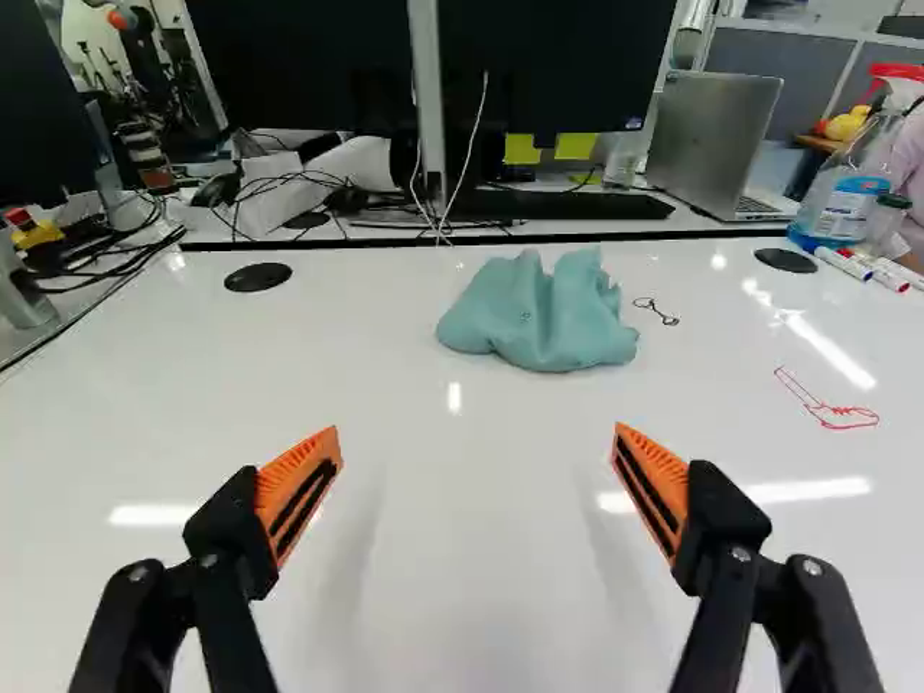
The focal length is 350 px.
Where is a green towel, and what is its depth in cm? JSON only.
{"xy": [540, 318], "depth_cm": 37.9}
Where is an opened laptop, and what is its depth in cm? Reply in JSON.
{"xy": [713, 142], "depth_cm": 64.6}
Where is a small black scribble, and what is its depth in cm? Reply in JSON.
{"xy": [651, 305], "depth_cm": 45.0}
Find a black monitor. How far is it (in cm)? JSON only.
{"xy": [565, 64], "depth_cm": 54.1}
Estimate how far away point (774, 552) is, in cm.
22.0
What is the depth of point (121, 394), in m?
0.306
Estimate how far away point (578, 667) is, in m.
0.176
